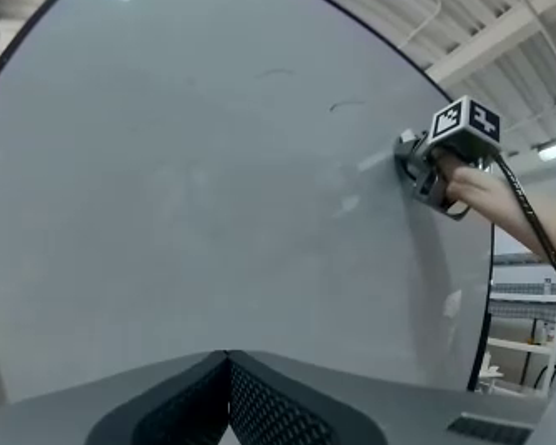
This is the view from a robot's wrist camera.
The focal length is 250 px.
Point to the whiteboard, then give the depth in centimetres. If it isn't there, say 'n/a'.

column 202, row 167, 30.0 cm

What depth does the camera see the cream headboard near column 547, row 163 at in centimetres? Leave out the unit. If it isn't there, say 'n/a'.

n/a

